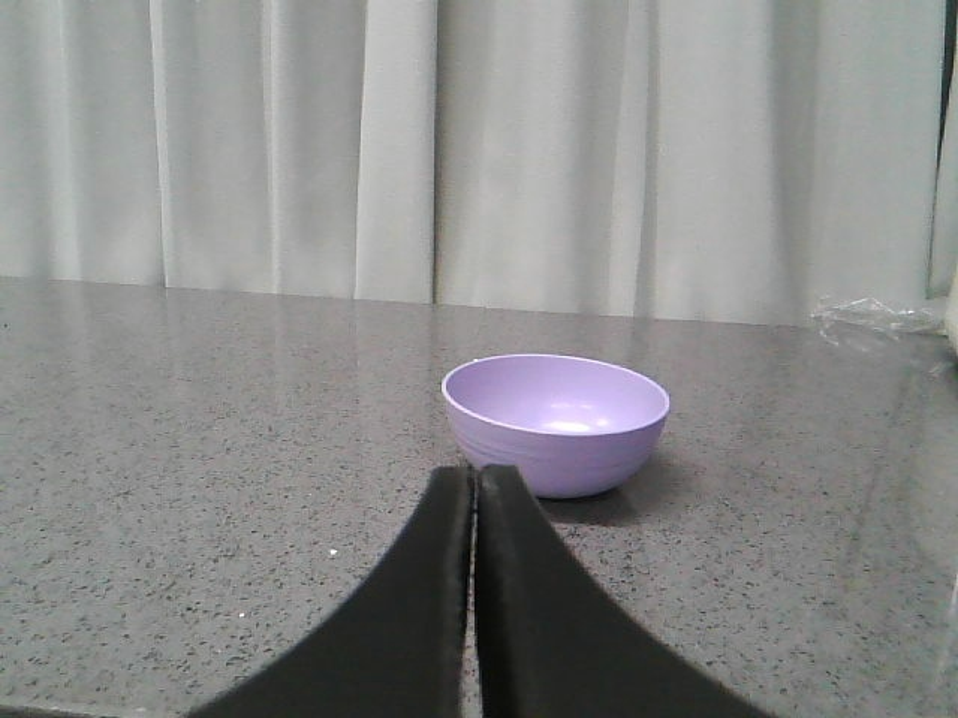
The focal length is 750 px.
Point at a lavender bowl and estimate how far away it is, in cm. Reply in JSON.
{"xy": [574, 419], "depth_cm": 48.9}
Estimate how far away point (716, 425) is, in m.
0.550
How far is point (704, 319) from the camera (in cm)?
86.7
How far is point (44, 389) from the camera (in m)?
0.567
